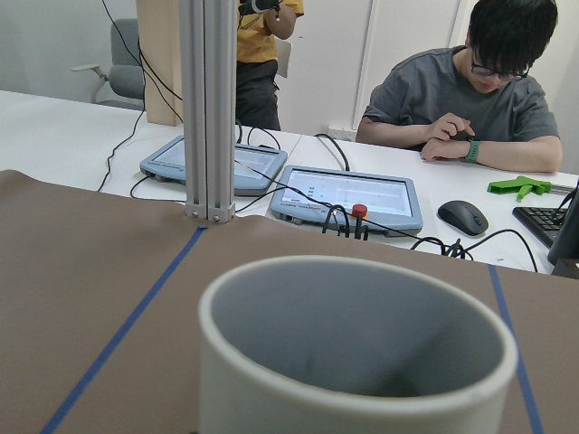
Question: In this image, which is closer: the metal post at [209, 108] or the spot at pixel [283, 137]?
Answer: The metal post at [209, 108].

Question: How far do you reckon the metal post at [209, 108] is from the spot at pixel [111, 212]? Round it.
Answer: About 23 cm.

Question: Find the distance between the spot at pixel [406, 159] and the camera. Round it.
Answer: About 115 cm.

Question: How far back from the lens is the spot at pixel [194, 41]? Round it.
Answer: About 48 cm.

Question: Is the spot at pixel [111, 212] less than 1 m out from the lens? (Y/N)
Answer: Y.

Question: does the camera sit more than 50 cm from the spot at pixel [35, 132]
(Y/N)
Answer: Y.

